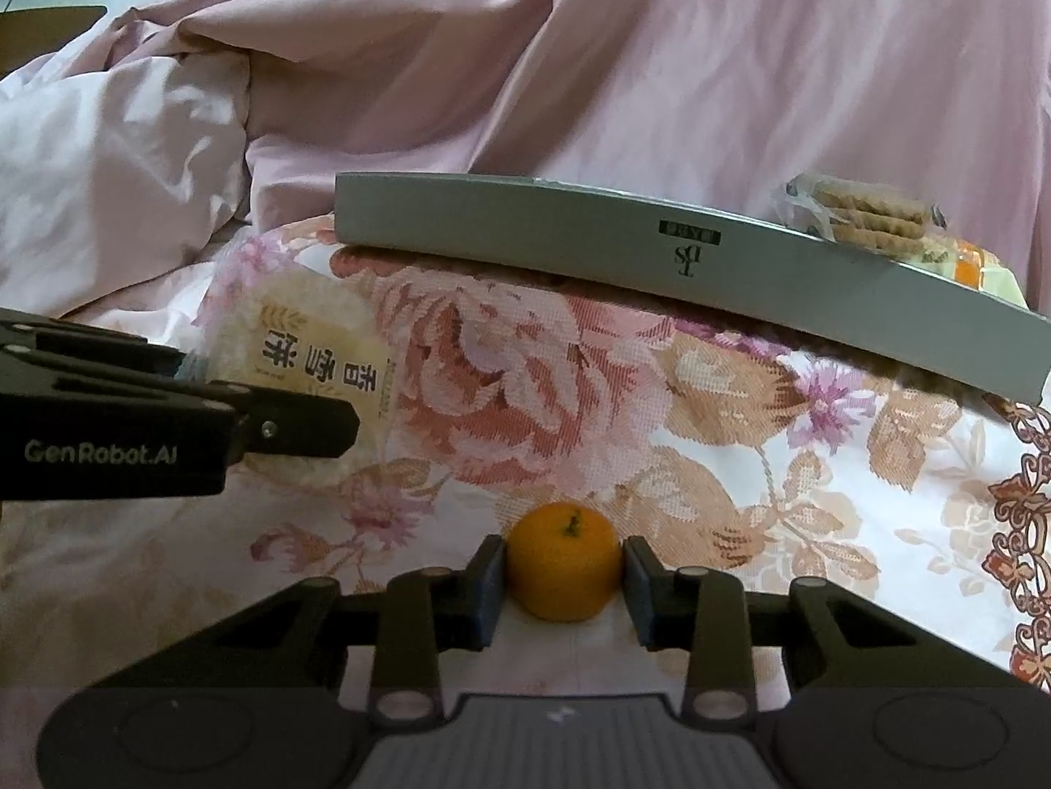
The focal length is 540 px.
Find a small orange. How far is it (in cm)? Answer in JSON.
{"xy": [563, 562], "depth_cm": 12.7}
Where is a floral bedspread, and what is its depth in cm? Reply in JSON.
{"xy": [777, 460], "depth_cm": 20.0}
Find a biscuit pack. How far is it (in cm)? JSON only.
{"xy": [864, 217], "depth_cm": 15.4}
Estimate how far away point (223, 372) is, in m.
0.129
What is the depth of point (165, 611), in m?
0.121
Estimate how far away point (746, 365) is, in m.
0.198
